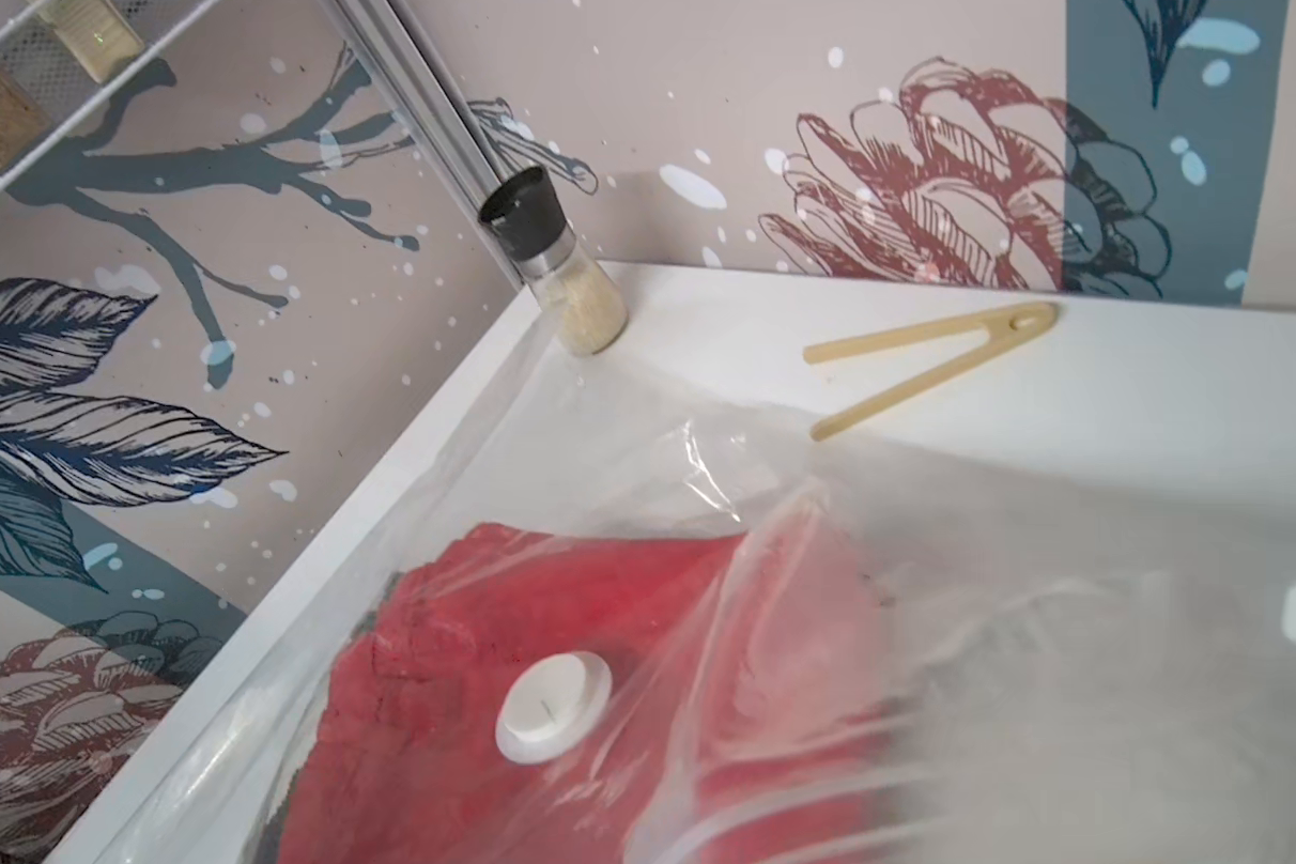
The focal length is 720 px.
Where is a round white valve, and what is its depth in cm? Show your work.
Location: (555, 705)
Opposite edges: (504, 754), (600, 658)
Size in the image = √((600 - 504)² + (754 - 658)²) = 136 px
Real size ≈ 5.8 cm
Depth = focal length · real size / size in the image = 720 · 5.8 / 136 = 30.7 cm
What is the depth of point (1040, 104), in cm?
38.3
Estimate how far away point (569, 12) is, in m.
0.54
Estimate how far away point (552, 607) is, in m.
0.36
